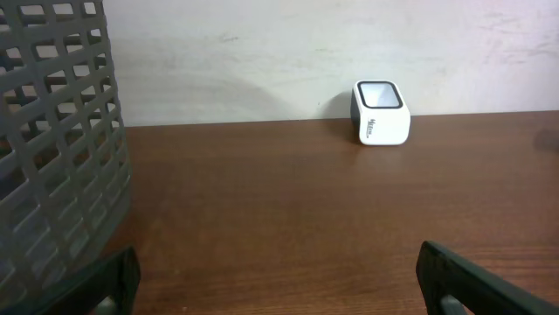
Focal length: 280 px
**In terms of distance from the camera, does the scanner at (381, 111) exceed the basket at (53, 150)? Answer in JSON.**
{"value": true}

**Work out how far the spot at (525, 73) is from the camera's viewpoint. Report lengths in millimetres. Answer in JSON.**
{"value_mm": 627}

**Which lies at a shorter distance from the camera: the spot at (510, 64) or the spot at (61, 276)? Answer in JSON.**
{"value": "spot at (61, 276)"}

